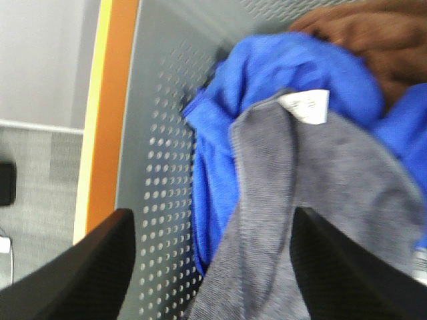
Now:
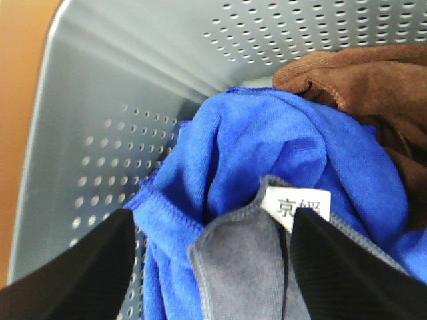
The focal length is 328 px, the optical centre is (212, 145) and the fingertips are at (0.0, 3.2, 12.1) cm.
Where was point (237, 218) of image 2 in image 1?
[262, 106]
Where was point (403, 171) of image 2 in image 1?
[382, 86]
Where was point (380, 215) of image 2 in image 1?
[362, 112]
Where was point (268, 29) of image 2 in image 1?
out of view
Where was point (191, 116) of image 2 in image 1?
[225, 59]
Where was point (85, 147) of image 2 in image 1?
[159, 65]
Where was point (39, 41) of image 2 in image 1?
out of view
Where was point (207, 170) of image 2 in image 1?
[240, 88]
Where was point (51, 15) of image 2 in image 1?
out of view
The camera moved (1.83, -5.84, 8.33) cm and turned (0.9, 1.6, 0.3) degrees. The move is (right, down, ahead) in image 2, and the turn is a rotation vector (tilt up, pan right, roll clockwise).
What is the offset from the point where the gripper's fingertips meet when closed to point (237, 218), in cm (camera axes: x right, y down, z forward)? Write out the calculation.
Same point in image 1: (262, 106)
Lens distortion: small
With the camera's turn undone = (262, 106) rotated by (-0.9, -1.6, -0.3) degrees = (252, 111)
Shift in y = 111 - 218 = -107 px
Pixels from centre = 111 - 145 = -34 px
Depth = (focal length * move down - pixels from centre * move ahead) / shift = (328 * (-5.84) - (-34) * 8.33) / (-107) = (-1915.52 - (-283.22)) / (-107) = -1632.3 / (-107) = 15.3 cm
Right of the camera = (x - centre x) * depth / focal length = (237 - 212) * 15.3 / 328 = 1.2 cm
Down from the camera = (y - centre y) * depth / focal length = (218 - 145) * 15.3 / 328 = 3.4 cm
From the fingertips = (right, down, depth) - fingertips = (1.2, 3.4, 15.3) - (0.0, 3.2, 12.1) = (1.2, 0.2, 3.2) cm
Is that point where the fingertips would close? no
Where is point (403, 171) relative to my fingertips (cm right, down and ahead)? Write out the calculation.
Same point in image 1: (382, 86)
Lens distortion: small
With the camera's turn undone = (382, 86) rotated by (-0.9, -1.6, -0.3) degrees = (370, 91)
Shift in y = 91 - 171 = -80 px
Pixels from centre = 91 - 145 = -54 px
Depth = (focal length * move down - pixels from centre * move ahead) / shift = (328 * (-5.84) - (-54) * 8.33) / (-80) = (-1915.52 - (-449.82)) / (-80) = -1465.7 / (-80) = 18.3 cm
Right of the camera = (x - centre x) * depth / focal length = (403 - 212) * 18.3 / 328 = 10.7 cm
Down from the camera = (y - centre y) * depth / focal length = (171 - 145) * 18.3 / 328 = 1.5 cm
From the fingertips = (right, down, depth) - fingertips = (10.7, 1.5, 18.3) - (0.0, 3.2, 12.1) = (10.7, -1.7, 6.2) cm
Is that point where the fingertips would close? no
